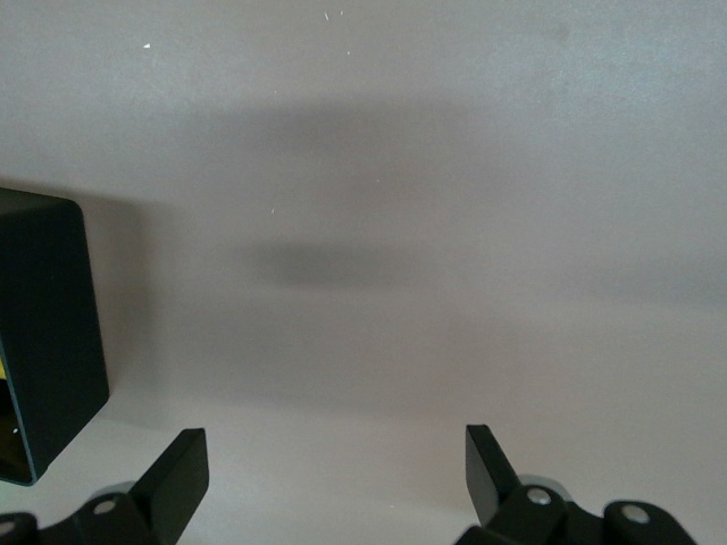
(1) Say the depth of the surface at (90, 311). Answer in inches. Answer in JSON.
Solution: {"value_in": 16.3}
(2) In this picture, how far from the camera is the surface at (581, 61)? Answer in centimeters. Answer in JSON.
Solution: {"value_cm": 27.4}
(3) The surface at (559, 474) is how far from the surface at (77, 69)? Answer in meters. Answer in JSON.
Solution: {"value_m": 0.525}
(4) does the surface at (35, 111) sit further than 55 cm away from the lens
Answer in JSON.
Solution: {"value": false}
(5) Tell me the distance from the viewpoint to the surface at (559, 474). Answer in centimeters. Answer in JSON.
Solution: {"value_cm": 39.1}
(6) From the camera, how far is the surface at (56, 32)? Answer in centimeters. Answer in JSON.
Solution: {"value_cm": 33.2}
